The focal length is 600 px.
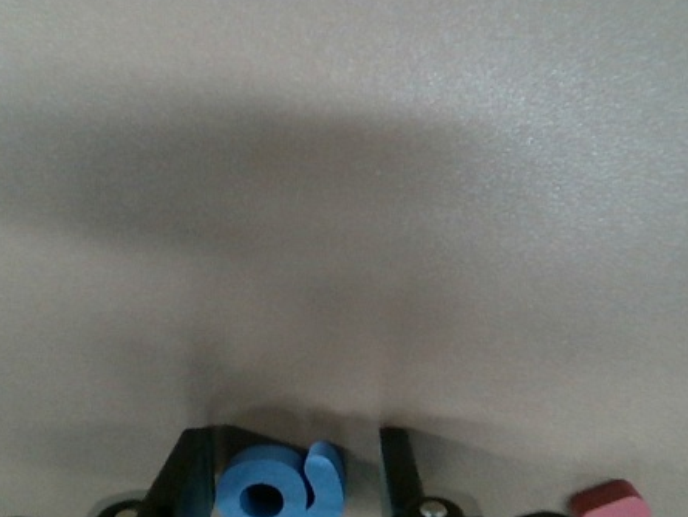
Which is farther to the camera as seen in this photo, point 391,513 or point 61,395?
point 61,395

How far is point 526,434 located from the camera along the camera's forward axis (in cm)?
15.1

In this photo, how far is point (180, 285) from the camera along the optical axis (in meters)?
0.149

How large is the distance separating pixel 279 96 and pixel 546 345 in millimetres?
88

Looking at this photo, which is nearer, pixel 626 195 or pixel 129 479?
pixel 626 195

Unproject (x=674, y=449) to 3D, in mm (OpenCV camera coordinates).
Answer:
(82, 47, 150)

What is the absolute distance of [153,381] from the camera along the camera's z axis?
15.4 centimetres

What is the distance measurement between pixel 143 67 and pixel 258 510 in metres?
0.114

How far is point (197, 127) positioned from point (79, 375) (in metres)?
0.072

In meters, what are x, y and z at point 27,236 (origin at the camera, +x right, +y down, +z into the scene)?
(-0.080, -0.006, 0.149)

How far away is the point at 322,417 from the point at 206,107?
3.22 inches

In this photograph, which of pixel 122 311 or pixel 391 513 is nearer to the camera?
pixel 391 513

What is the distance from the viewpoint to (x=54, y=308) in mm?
152

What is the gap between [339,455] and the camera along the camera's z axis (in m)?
0.155

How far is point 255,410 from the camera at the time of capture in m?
0.154

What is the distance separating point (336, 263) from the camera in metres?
0.146

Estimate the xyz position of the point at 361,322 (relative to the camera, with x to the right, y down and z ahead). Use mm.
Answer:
(4, 16, 148)

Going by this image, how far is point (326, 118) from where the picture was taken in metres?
0.140

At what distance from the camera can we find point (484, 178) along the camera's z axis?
0.140 m

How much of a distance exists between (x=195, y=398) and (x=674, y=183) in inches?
5.02

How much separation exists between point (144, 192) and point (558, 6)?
10.6 centimetres
